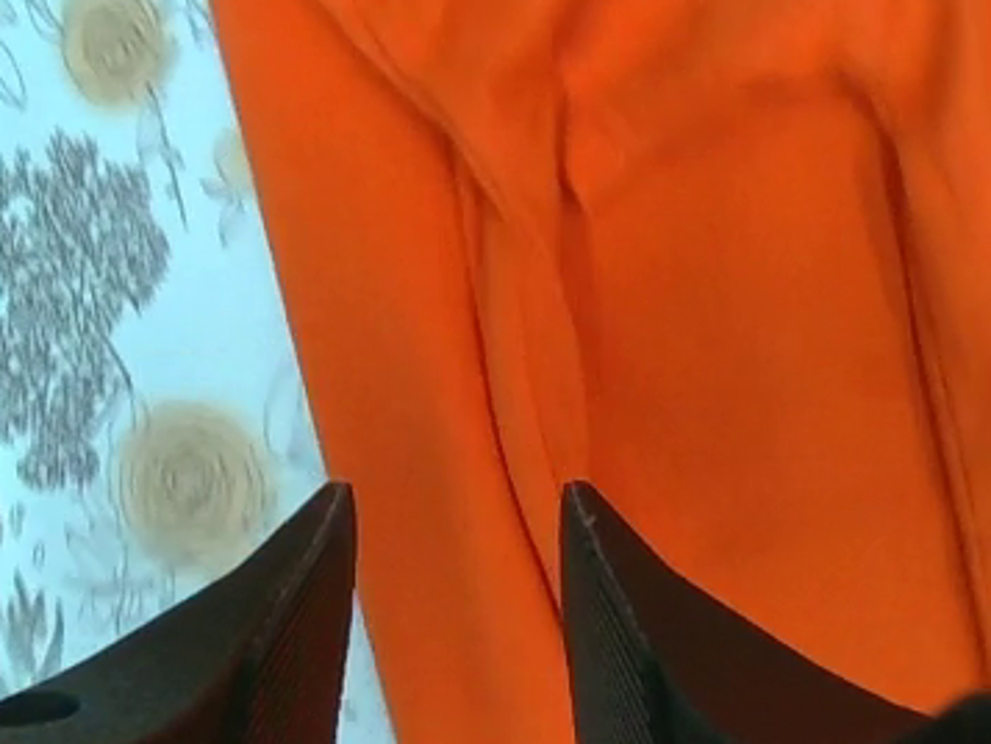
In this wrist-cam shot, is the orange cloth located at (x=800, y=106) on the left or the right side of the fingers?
Right, that's it.
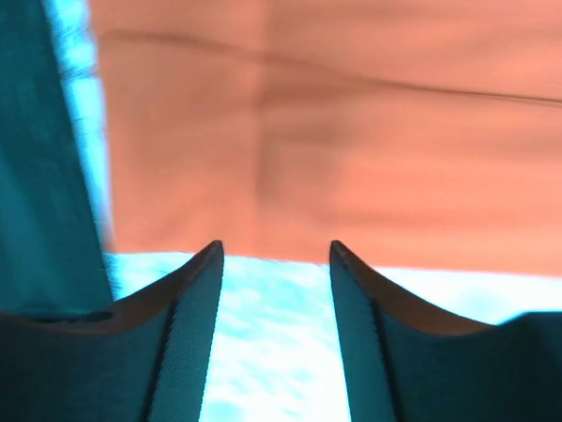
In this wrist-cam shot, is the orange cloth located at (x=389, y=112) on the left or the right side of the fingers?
Right, that's it.
